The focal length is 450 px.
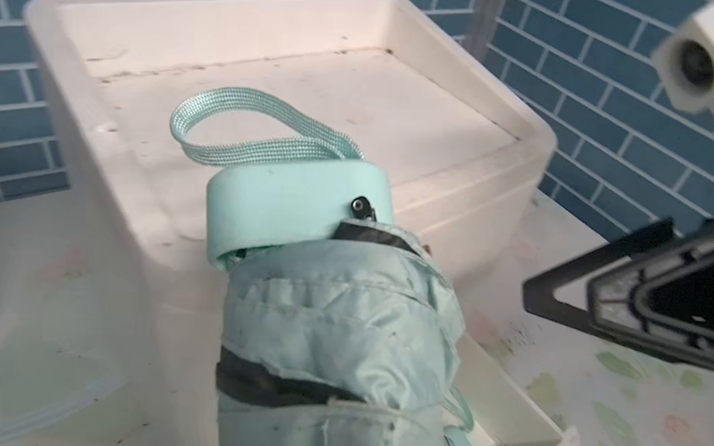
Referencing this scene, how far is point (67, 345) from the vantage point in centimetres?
40.7

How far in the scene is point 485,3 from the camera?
2.696 ft

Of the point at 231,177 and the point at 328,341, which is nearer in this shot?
the point at 328,341

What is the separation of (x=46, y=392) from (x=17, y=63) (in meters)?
0.33

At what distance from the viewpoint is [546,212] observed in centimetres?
72.1

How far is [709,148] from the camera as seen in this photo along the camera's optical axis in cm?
61.6

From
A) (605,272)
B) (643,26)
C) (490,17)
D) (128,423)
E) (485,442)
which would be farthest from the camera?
(490,17)

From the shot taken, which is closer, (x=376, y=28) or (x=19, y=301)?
(x=376, y=28)

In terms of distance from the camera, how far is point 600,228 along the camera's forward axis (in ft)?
2.47

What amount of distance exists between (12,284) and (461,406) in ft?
1.50

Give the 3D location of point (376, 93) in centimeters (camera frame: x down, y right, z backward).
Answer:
(-8.3, 1.4, -33.1)

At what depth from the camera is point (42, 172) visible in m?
0.57

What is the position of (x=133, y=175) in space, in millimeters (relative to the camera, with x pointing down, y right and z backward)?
(-18, -94, -192)

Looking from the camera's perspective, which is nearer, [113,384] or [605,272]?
[605,272]

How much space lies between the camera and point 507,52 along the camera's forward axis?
82.7cm

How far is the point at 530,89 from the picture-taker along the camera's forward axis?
31.70 inches

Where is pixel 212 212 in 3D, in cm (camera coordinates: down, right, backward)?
(-0.2, -3.9, -12.2)

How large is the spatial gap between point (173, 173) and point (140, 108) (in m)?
0.07

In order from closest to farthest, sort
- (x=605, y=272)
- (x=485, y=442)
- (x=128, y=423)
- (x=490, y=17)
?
(x=605, y=272) → (x=128, y=423) → (x=485, y=442) → (x=490, y=17)

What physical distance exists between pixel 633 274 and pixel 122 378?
0.40 metres

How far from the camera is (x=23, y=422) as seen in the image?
0.35 metres

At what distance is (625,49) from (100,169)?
2.368 feet

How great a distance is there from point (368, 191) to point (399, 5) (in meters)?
0.30
